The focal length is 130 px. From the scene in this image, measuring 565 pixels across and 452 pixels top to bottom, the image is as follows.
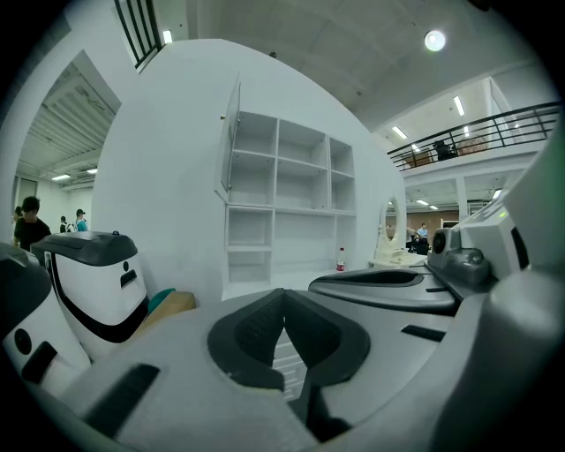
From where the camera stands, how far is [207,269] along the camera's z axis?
0.85 metres

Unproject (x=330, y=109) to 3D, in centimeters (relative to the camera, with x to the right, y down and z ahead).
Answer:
(57.3, -140.0, 125.9)

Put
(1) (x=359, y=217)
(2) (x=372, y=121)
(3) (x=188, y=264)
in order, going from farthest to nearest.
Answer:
(2) (x=372, y=121) → (1) (x=359, y=217) → (3) (x=188, y=264)

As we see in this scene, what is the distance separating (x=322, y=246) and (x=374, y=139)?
1.82 m

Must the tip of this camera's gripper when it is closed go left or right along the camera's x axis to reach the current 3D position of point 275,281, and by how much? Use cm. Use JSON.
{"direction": "left", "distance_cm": 5.9}

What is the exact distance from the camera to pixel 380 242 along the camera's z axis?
1.47m

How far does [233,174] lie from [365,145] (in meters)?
1.68

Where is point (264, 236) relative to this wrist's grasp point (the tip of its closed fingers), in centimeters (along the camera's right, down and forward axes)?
(-15.1, 3.5, 89.8)

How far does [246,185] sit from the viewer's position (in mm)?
956

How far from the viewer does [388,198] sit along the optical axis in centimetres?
153.0

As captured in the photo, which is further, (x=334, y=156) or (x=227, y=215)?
(x=334, y=156)

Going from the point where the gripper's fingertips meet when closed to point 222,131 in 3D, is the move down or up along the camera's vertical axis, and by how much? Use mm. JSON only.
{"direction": "up", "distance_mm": 405}

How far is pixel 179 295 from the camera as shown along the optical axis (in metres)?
0.70

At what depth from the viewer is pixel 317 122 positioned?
117.5 centimetres

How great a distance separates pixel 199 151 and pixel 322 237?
1245 mm

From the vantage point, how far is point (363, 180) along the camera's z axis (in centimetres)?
136.4

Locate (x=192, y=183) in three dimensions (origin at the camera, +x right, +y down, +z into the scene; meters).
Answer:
(-0.654, -0.298, 0.826)

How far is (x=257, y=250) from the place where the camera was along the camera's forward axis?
76.9cm

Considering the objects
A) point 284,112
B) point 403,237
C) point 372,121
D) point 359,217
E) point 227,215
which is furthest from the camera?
point 372,121

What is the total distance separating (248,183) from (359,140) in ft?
4.96

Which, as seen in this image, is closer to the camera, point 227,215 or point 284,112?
point 227,215

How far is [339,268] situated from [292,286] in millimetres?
502

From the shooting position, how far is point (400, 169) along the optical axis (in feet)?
10.26

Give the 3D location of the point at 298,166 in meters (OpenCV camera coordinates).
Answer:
(0.112, -0.417, 0.903)

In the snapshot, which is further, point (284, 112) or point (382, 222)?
point (382, 222)

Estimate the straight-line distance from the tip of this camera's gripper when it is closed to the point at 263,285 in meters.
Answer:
0.78

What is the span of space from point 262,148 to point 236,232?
70.1 cm
